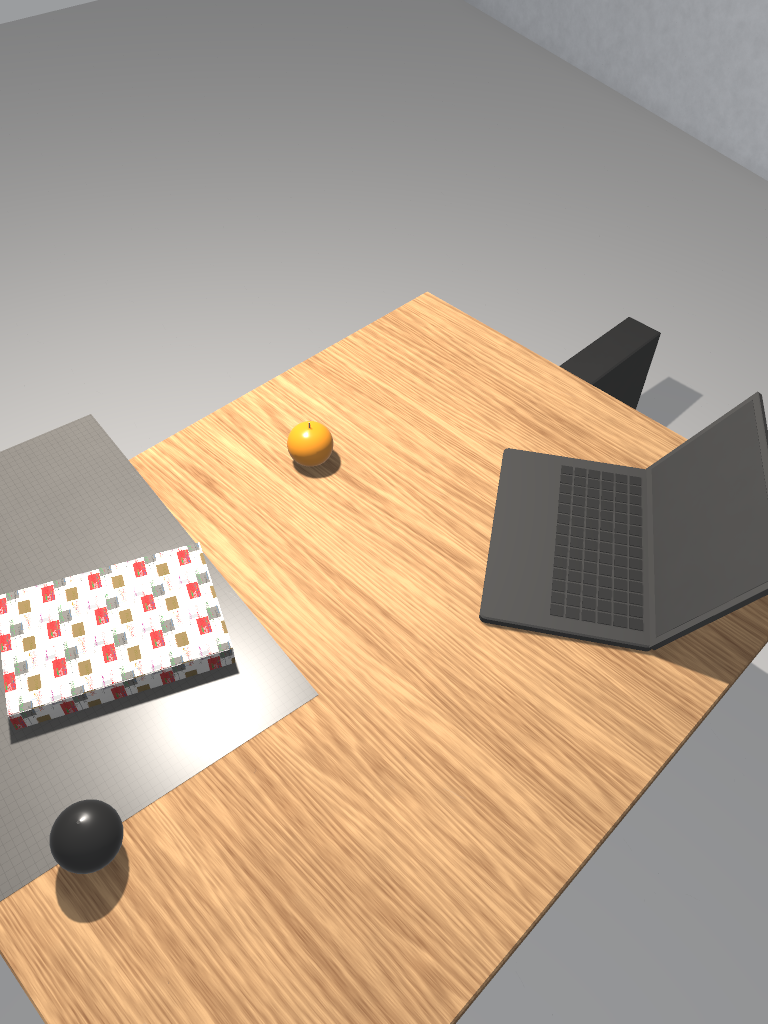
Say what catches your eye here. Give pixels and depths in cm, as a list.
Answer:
- ball (86, 836): 77.3 cm

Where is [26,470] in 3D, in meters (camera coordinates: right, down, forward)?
(-0.498, -0.058, 1.173)

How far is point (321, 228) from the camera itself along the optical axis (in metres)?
3.33

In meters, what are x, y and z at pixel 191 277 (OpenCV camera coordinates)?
(-0.703, -0.857, 3.074)

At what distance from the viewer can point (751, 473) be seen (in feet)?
3.26

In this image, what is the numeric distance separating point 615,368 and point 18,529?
61.33 inches

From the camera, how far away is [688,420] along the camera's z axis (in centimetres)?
261.9

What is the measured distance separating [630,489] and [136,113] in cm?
370.9

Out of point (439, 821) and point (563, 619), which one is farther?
point (563, 619)

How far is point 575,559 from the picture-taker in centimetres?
107.8

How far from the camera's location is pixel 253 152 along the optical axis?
3.76 metres

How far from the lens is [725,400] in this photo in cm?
269.0

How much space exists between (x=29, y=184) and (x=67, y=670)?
320.6 cm

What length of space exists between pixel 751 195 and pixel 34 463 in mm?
3450

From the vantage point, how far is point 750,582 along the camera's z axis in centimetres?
90.5

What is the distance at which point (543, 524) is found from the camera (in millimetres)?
1117

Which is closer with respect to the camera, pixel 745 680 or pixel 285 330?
pixel 745 680

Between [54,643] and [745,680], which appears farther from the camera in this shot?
[745,680]
